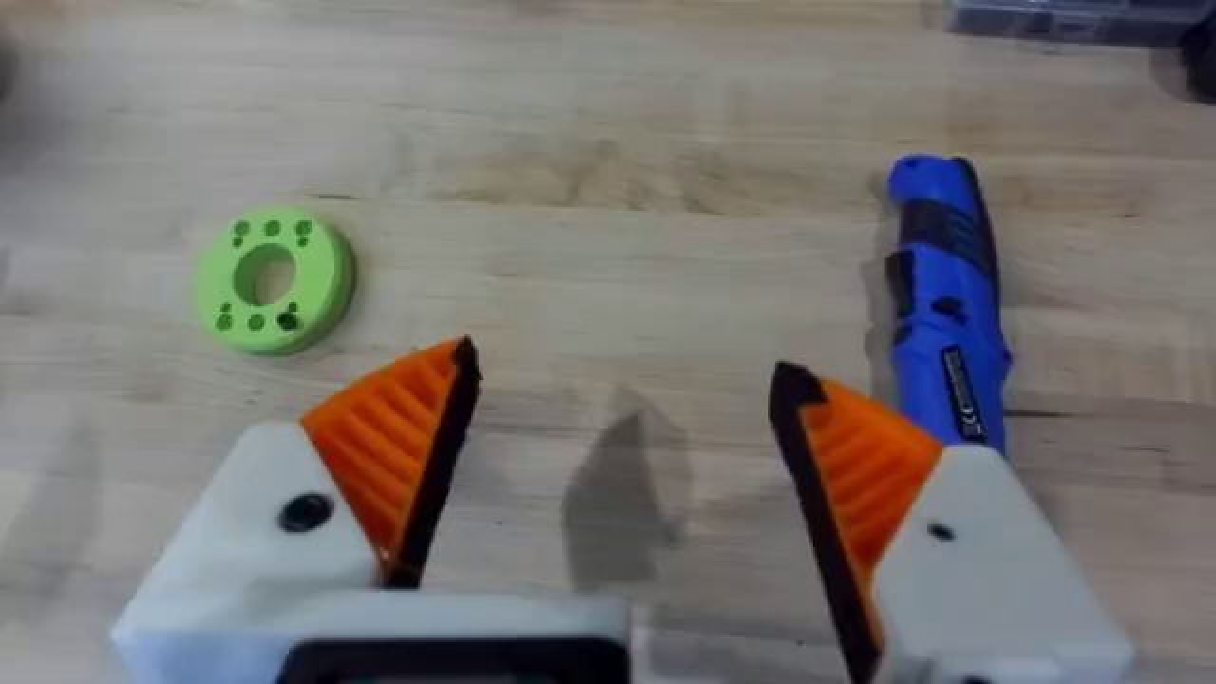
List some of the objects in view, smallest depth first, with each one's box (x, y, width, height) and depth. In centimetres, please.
1. blue cordless screwdriver: [885, 154, 126, 300], 32.7 cm
2. green plastic ring: [196, 207, 159, 148], 39.8 cm

